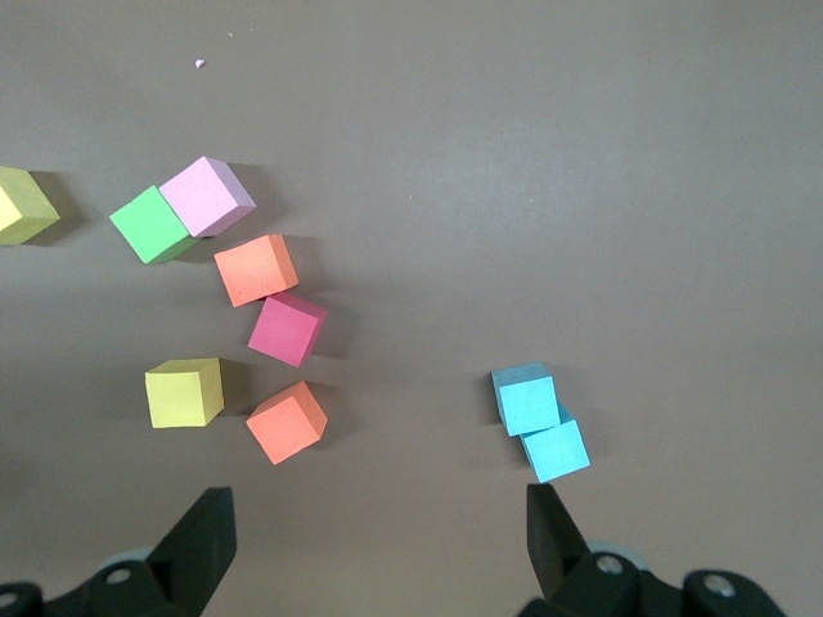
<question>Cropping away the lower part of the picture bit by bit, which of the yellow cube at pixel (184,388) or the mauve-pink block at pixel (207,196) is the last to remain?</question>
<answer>The mauve-pink block</answer>
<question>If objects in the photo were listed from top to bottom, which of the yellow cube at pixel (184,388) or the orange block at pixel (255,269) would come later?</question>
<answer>The yellow cube</answer>
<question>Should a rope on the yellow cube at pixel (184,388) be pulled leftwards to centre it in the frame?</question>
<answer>No</answer>
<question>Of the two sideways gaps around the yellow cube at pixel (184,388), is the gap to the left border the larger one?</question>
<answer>No</answer>
